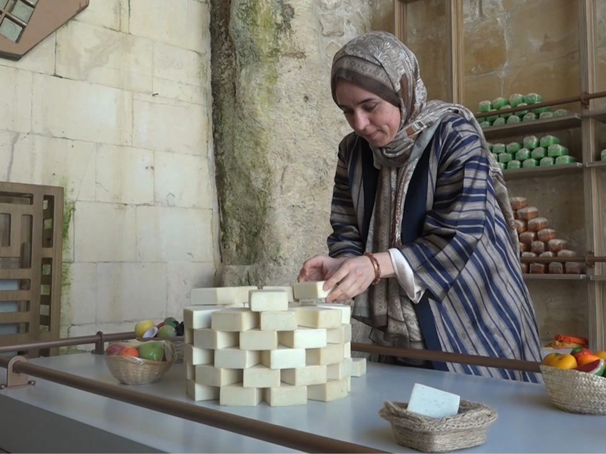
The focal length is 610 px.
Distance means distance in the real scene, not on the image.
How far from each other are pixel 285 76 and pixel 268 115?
0.83 feet

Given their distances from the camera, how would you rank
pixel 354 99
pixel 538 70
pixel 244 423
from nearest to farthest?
pixel 244 423 → pixel 354 99 → pixel 538 70

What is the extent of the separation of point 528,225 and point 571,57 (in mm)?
1095

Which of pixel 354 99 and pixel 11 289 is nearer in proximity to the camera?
pixel 354 99

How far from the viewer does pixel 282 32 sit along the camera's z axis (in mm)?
3501

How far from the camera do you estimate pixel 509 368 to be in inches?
48.6

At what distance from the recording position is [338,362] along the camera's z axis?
111cm

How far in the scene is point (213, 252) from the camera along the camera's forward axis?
357 centimetres

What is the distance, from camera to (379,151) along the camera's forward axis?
1.68 metres

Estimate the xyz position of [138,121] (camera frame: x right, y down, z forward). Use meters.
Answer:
(-0.88, -0.56, 3.26)

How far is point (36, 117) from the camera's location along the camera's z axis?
113 inches

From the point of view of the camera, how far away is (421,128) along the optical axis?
1.60 metres

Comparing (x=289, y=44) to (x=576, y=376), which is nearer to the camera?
(x=576, y=376)

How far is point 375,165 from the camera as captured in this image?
1774 mm

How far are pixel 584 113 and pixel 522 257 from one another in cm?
94

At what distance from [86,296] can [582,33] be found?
3187mm

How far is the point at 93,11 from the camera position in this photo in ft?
10.2

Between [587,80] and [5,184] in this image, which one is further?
[587,80]

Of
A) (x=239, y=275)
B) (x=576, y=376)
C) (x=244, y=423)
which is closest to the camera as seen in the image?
(x=244, y=423)

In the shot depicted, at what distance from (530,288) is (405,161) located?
8.91 ft

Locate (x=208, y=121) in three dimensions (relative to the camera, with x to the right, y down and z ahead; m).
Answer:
(-0.56, -0.62, 3.60)

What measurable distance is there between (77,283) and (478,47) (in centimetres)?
311

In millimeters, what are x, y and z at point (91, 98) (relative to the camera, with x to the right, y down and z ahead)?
(-1062, -645, 3075)
